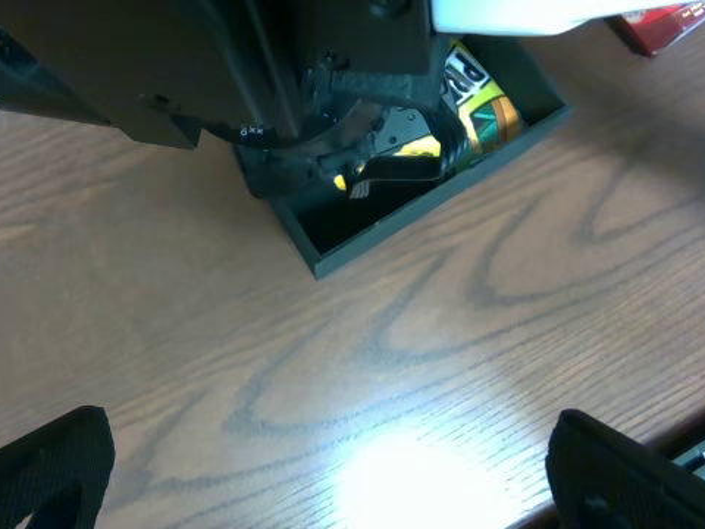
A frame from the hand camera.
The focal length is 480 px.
The surface at (511,484) lies at a distance from the surface at (259,397) of about 0.20 m.
The distance separating the surface at (356,360) and the surface at (181,227) is roughly 0.17 m.
The real-world distance between the surface at (2,232) and the surface at (698,143) is approximately 0.57 m.
The surface at (356,360) lies at roughly 0.36 m from the camera.
Seen from the camera, the surface at (698,143) lies at a depth of 0.41 m.
In this image, the depth of the surface at (2,232) is roughly 0.37 m.
